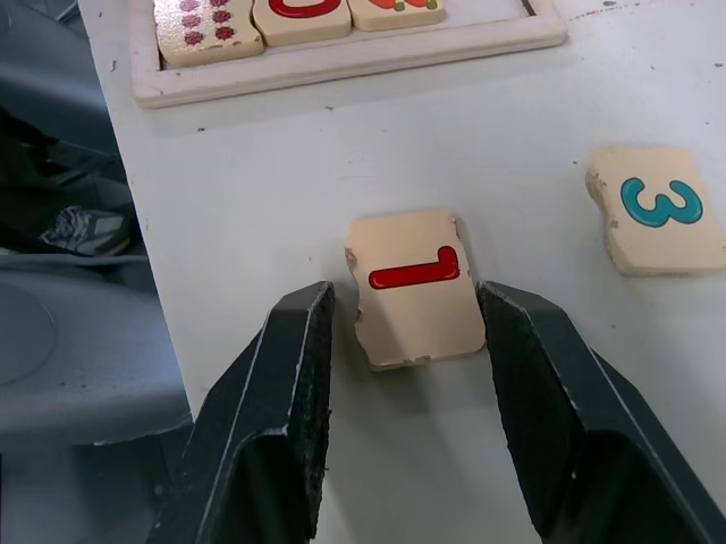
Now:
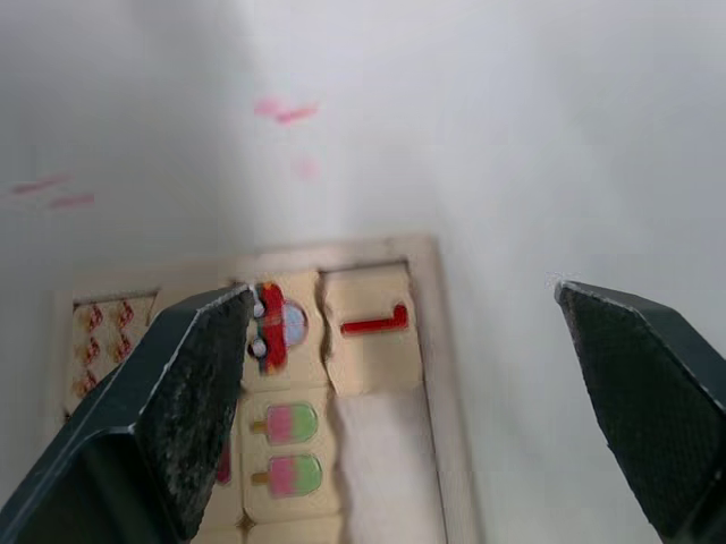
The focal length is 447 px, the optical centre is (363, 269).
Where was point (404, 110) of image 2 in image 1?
out of view
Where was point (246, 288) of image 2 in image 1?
on the gripper
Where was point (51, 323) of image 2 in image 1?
out of view
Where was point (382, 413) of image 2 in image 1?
out of view
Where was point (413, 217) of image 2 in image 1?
out of view
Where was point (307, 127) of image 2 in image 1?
out of view
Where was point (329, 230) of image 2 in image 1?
out of view
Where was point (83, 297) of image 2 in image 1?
out of view
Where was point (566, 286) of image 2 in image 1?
on the gripper
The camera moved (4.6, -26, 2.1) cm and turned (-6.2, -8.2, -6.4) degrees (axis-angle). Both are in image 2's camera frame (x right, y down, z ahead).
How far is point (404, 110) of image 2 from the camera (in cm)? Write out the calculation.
In image 1: out of view, so can't triangulate
Estimated depth ≈ 16.2 cm
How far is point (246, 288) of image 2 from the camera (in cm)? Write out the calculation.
In image 1: it moves with the camera, so can't triangulate
Estimated depth ≈ 10.5 cm
